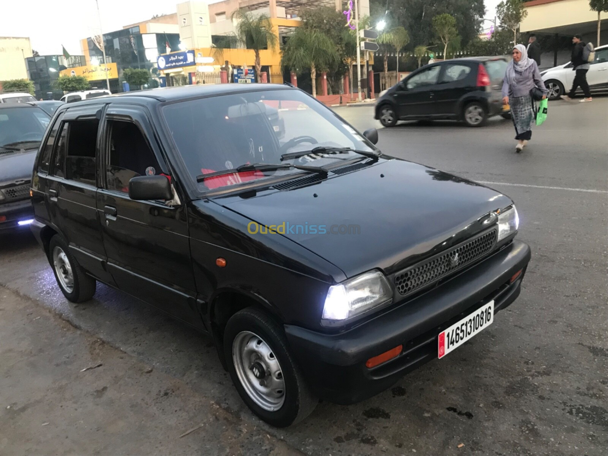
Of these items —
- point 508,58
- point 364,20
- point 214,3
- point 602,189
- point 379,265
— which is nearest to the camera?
point 379,265

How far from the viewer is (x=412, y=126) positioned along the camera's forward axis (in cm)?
1434

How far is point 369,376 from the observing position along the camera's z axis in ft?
7.67

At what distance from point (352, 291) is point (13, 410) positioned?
2452mm

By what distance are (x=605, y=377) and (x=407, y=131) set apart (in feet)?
36.1

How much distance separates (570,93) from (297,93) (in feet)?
53.2

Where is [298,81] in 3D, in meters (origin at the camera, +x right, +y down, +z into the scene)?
(-0.43, -12.38, 42.69)

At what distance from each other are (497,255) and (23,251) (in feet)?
20.0

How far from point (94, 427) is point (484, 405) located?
225 cm

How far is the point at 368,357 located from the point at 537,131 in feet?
34.6

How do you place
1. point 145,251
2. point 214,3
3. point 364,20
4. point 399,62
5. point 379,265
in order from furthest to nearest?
point 214,3
point 399,62
point 364,20
point 145,251
point 379,265

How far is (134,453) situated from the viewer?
271cm

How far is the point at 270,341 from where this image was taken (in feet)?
8.27

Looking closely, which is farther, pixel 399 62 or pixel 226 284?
pixel 399 62

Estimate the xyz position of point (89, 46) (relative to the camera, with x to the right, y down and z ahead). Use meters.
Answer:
(-26.31, -22.30, 61.78)

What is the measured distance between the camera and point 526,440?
2480mm

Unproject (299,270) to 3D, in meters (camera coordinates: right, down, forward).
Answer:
(-0.02, 0.20, 2.34)

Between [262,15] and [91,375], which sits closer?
[91,375]

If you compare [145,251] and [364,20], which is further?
[364,20]

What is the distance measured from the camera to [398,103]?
1418cm

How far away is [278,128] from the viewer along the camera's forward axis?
3.68 metres

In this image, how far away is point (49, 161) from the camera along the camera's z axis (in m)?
4.52

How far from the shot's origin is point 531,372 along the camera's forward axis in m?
3.01
